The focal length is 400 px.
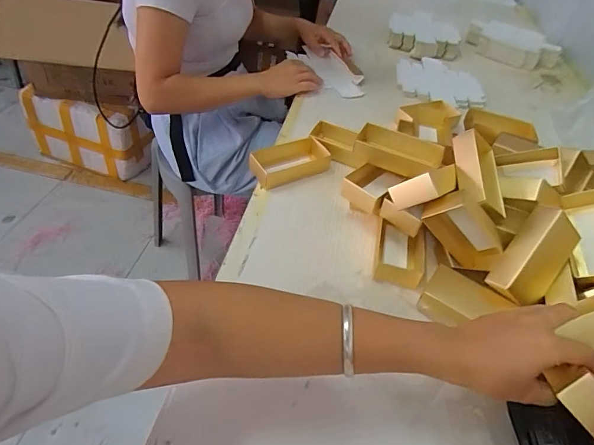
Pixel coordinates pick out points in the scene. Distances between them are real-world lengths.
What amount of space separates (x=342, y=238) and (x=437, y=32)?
0.911m

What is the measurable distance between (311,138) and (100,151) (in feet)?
3.905

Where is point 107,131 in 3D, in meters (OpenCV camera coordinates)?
(-0.704, -0.346, 1.462)

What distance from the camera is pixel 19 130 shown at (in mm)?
1908

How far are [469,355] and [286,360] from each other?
14.3cm

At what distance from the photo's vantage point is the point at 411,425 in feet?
1.235

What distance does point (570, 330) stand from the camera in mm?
343

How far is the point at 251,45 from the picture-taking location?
0.966 m

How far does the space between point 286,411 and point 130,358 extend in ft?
0.590

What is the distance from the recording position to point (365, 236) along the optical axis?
0.538m

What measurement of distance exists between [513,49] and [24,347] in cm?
123.4

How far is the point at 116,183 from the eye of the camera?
1.637 m

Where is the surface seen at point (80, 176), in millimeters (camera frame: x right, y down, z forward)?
(-894, -199, 1638)

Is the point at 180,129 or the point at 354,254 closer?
the point at 354,254

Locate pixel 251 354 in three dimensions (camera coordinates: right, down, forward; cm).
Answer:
(-3.4, 9.8, 30.5)

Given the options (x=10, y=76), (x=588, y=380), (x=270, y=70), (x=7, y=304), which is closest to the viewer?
(x=7, y=304)

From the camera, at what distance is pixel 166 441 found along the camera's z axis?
1.147ft

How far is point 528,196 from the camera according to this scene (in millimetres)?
480

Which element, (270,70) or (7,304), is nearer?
(7,304)

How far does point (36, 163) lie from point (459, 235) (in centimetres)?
169.7

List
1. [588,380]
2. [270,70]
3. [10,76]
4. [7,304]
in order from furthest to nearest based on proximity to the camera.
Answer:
[10,76], [270,70], [588,380], [7,304]

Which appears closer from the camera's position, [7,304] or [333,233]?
[7,304]

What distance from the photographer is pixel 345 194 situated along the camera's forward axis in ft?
1.744
